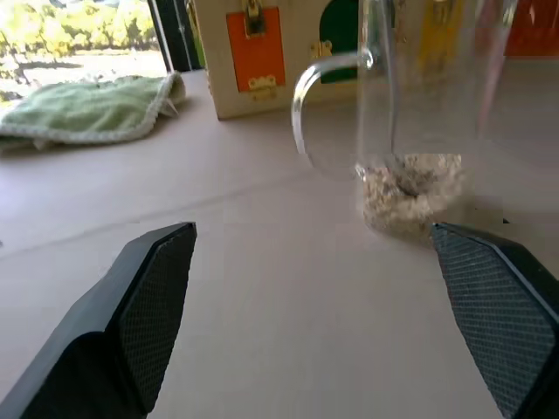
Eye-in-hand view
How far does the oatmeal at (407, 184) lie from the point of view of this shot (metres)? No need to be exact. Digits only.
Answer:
0.17
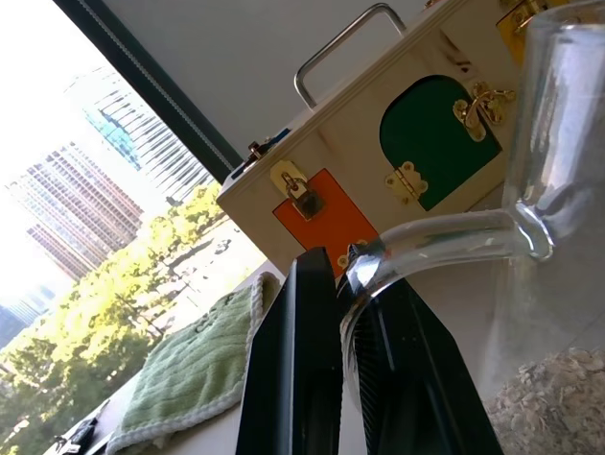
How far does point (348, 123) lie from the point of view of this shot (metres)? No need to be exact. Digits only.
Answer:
0.24
